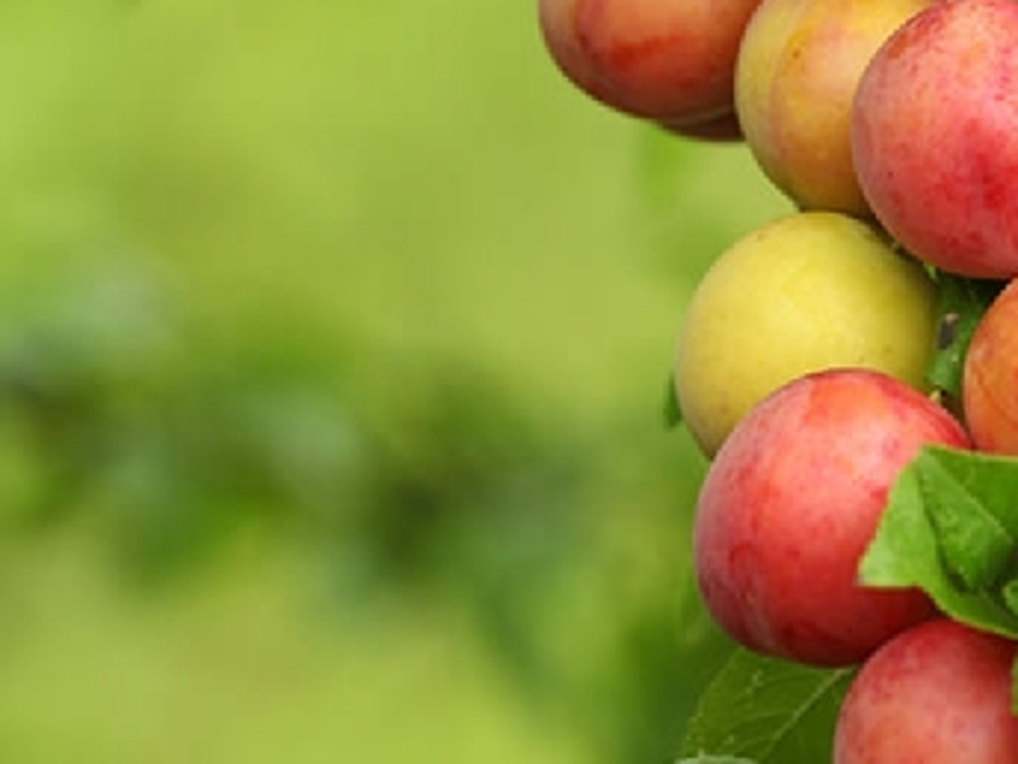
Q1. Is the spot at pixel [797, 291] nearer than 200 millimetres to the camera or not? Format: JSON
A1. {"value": false}

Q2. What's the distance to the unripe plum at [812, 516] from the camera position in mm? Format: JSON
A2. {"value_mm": 415}

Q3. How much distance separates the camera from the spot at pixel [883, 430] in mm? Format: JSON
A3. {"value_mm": 417}

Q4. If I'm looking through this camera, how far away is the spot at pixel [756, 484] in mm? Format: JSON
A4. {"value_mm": 418}

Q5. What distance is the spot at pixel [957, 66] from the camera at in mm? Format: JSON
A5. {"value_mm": 428}

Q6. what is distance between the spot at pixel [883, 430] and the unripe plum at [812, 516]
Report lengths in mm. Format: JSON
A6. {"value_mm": 13}

